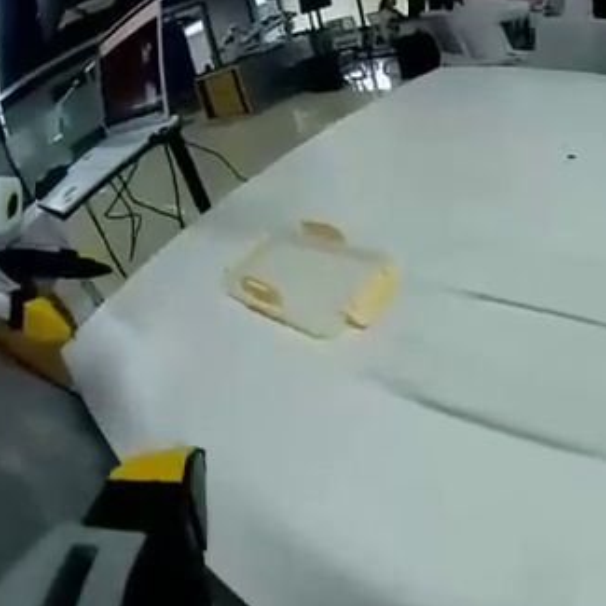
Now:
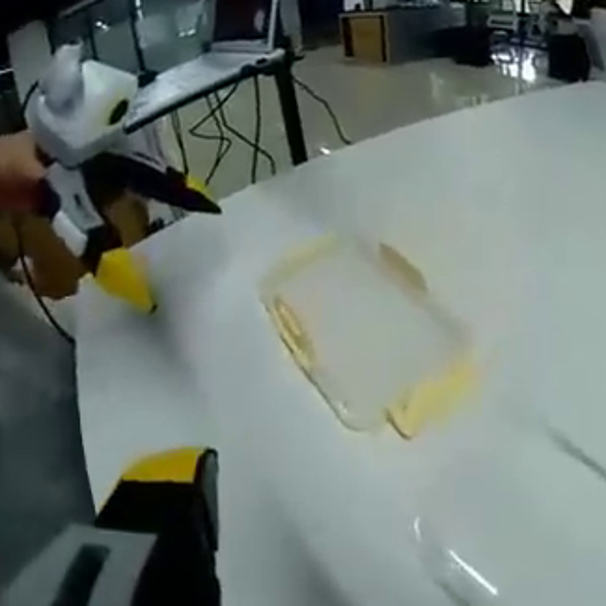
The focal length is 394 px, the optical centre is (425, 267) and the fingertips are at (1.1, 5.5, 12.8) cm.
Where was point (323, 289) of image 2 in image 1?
[273, 265]
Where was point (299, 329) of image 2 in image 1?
[267, 288]
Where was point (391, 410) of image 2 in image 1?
[348, 312]
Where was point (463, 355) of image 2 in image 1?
[386, 266]
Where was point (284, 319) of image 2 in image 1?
[253, 289]
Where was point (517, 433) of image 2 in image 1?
[441, 299]
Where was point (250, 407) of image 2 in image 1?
[243, 359]
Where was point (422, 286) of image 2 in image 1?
[341, 238]
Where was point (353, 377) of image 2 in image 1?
[312, 308]
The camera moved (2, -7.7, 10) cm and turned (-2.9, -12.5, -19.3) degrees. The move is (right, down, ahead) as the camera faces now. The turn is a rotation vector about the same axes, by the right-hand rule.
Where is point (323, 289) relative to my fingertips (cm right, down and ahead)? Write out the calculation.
Match in image 1: (273, 265)
Lens distortion: small
Corrected for the turn = (273, 265) rotated by (2.9, 12.5, 19.3) degrees = (375, 212)
Shift in y = 212 - 289 = -77 px
Pixels from centre = 212 - 267 = -55 px
Depth = (focal length * move down - pixels from centre * move ahead) / shift = (394 * (-7.7) - (-55) * 10) / (-77) = (-3033.8 - (-550)) / (-77) = -2483.8 / (-77) = 32.3 cm
Right of the camera ≈ -8.6 cm
Down from the camera ≈ 1.8 cm
Offset = (right, down, depth) - fingertips = (-8.6, 1.8, 32.3) - (1.1, 5.5, 12.8) = (-9.7, -3.7, 19.5) cm
Would the fingertips close on that exact spot? no
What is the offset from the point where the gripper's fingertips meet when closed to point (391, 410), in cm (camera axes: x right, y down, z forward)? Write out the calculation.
Match in image 1: (348, 312)
Lens distortion: small
Corrected for the turn = (348, 312) rotated by (2.9, 12.5, 19.3) degrees = (427, 278)
Shift in y = 278 - 410 = -132 px
Pixels from centre = 278 - 267 = 11 px
Depth = (focal length * move down - pixels from centre * move ahead) / shift = (394 * (-7.7) - 11 * 10) / (-132) = (-3033.8 - 110) / (-132) = -3143.8 / (-132) = 23.8 cm
Right of the camera ≈ -2.2 cm
Down from the camera ≈ 9.0 cm
Offset = (right, down, depth) - fingertips = (-2.2, 9.0, 23.8) - (1.1, 5.5, 12.8) = (-3.3, 3.5, 11.0) cm
Would the fingertips close on that exact spot? no
